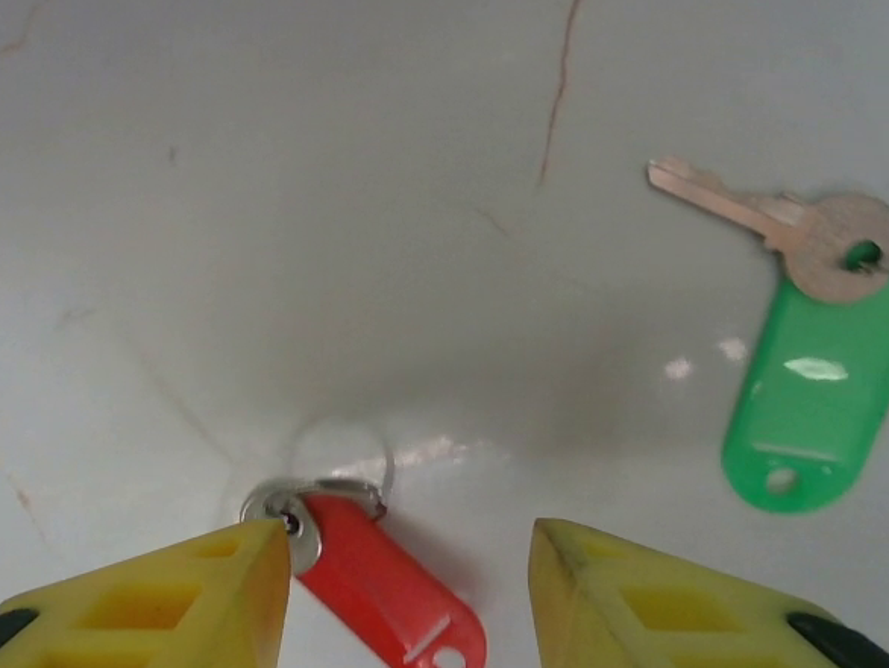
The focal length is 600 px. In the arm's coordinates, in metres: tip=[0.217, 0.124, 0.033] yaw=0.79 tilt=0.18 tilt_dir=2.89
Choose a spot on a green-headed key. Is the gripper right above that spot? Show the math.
Green-headed key: at (815, 398)
Going straight down, the gripper lands at: (420, 482)
Offset right in the picture ~ 0.065 m
Offset up in the picture ~ 0.021 m
Picture right, in the arm's axes = (cos(yaw), sin(yaw)) = (cos(0.79), sin(0.79)) = (0.704, 0.710)
Picture up, in the arm's axes = (-sin(yaw), cos(yaw)) = (-0.710, 0.704)
Move = offset right * picture right + offset up * picture up = 0.065 * (0.704, 0.710) + 0.021 * (-0.710, 0.704) = (0.031, 0.061) m
New position = tip + move = (0.217, 0.124) + (0.031, 0.061) = (0.248, 0.185) m
Distance to move = sqrt(0.031**2 + 0.061**2) = 0.068 m
Lined up (within 0.02 m)? 0.068 >= 0.02, so no
